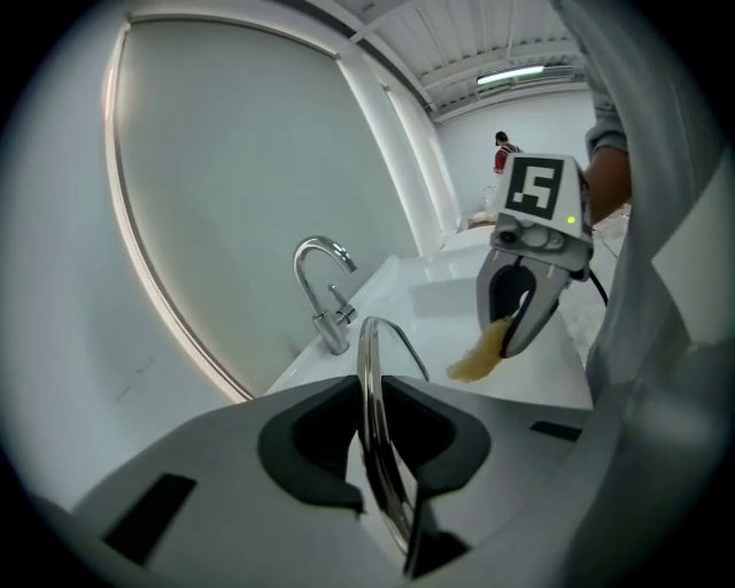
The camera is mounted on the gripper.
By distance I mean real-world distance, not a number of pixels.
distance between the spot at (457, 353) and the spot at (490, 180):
3.388 metres
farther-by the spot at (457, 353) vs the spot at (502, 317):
0.246 metres
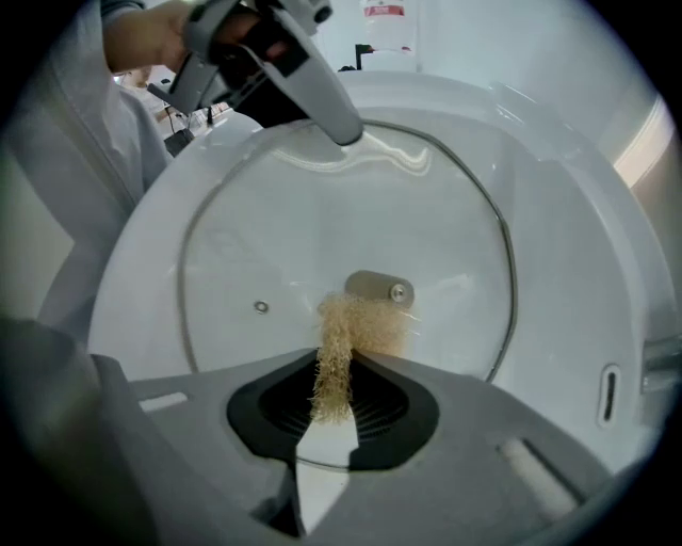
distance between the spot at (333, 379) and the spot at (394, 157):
0.227 metres
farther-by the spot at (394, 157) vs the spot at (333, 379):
0.079 metres
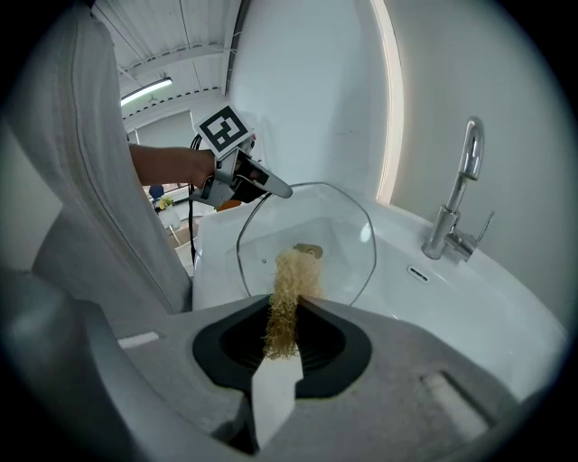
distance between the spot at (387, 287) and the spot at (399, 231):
0.142 metres
